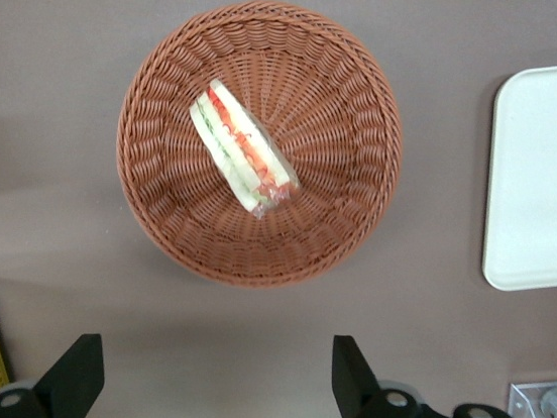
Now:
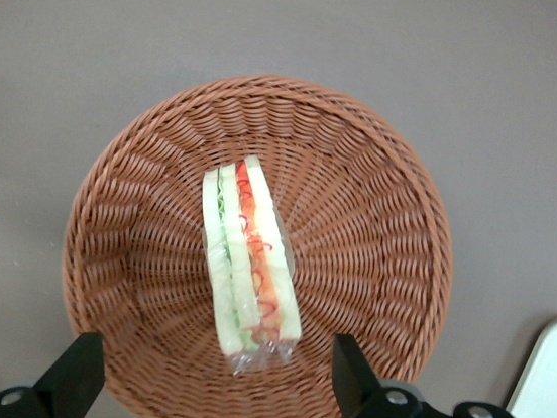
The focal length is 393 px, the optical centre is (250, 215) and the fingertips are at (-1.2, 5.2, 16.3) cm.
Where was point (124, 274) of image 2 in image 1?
[175, 203]
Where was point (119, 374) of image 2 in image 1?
[204, 263]
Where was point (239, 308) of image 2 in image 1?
[245, 181]
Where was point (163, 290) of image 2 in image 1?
[206, 201]
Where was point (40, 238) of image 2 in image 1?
[112, 207]
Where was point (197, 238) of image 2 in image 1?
[208, 155]
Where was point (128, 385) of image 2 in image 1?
[214, 267]
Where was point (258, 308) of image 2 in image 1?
[257, 175]
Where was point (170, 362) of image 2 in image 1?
[235, 245]
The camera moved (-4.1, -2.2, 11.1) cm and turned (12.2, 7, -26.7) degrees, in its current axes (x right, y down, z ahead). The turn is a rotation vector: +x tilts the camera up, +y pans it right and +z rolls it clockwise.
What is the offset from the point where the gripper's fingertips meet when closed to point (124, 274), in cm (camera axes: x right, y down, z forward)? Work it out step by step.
Match in image 1: (175, 203)
Lens distortion: small
Without the rotation = (175, 203) rotated by (-12.2, -7, 26.7) degrees = (119, 240)
Parallax in y = 240 - 274 = -34 px
Pixels from centre = 240 - 215 = 25 px
Depth = (focal length × move down - pixels from centre × move ahead) / parallax = (393 × (-2.2) - 25 × 11.1) / (-34) = (-864.6 - 277.5) / (-34) = -1142.1 / (-34) = 33.6 cm
Right of the camera = (x - centre x) × depth / focal length = (124 - 250) × 33.6 / 393 = -10.8 cm
Down from the camera = (y - centre y) × depth / focal length = (274 - 215) × 33.6 / 393 = 5.0 cm
From the fingertips = (right, down, depth) - fingertips = (-10.8, 5.0, 33.6) - (-1.2, 5.2, 16.3) = (-9.6, -0.2, 17.3) cm
Would closing now pinch that exact spot? no
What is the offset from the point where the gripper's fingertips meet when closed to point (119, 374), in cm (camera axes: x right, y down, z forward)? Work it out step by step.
Match in image 1: (204, 263)
Lens distortion: small
Without the rotation = (204, 263) rotated by (-12.2, -7, 26.7) degrees = (115, 311)
Parallax in y = 311 - 374 = -63 px
Pixels from centre = 311 - 215 = 96 px
Depth = (focal length × move down - pixels from centre × move ahead) / parallax = (393 × (-2.2) - 96 × 11.1) / (-63) = (-864.6 - 1065.6) / (-63) = -1930.2 / (-63) = 30.6 cm
Right of the camera = (x - centre x) × depth / focal length = (119 - 250) × 30.6 / 393 = -10.2 cm
Down from the camera = (y - centre y) × depth / focal length = (374 - 215) × 30.6 / 393 = 12.4 cm
From the fingertips = (right, down, depth) - fingertips = (-10.2, 12.4, 30.6) - (-1.2, 5.2, 16.3) = (-9.0, 7.2, 14.3) cm
Would closing now pinch that exact spot? no
